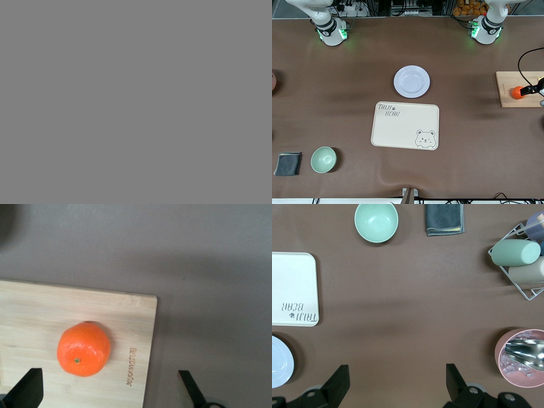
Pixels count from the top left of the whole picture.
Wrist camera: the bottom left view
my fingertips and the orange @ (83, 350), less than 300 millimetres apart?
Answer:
yep
